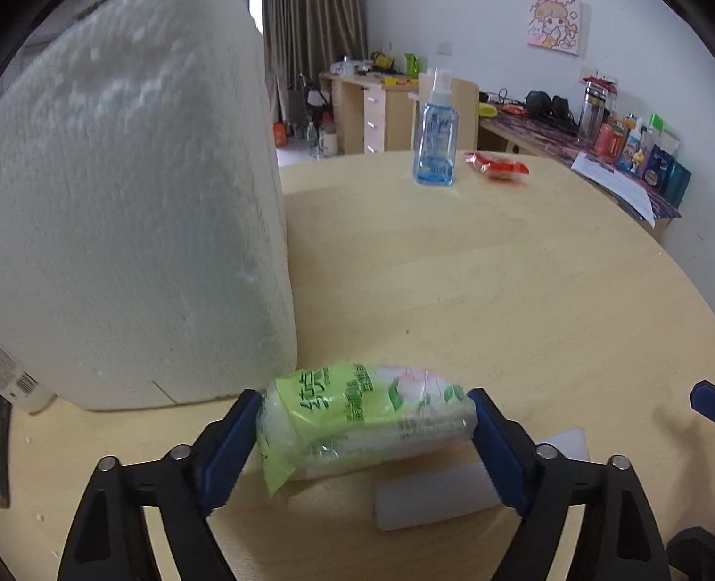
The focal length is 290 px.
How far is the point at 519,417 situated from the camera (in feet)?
0.388

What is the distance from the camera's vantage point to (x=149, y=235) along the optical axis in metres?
0.061

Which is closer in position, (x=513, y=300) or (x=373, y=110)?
(x=513, y=300)

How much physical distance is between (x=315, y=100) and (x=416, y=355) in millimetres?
2875

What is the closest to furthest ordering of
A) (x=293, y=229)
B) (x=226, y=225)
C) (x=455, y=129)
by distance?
(x=226, y=225) → (x=293, y=229) → (x=455, y=129)

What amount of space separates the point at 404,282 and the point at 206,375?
129mm

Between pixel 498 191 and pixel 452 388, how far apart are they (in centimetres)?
27.2

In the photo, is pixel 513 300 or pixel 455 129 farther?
pixel 455 129

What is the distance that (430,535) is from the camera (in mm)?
84

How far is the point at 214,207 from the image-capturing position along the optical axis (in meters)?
0.064

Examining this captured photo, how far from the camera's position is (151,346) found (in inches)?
3.49

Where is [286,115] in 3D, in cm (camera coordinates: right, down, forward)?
(-75.7, -187.9, 262.2)

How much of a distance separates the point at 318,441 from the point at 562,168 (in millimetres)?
562

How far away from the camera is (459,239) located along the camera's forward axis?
21.9 cm

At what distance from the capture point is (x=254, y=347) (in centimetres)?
10.5

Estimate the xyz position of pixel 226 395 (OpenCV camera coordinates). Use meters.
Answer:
(-0.064, 0.050, 0.125)

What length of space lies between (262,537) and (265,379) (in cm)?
7.3

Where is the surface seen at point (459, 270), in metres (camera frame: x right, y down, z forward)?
(0.071, -0.015, 0.194)

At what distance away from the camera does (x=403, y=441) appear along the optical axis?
86 mm

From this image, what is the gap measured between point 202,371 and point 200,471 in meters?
0.056

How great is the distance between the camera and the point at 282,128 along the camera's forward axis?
8.440ft

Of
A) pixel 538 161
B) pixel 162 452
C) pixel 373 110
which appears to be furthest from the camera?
pixel 373 110

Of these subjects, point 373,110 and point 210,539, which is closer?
point 210,539
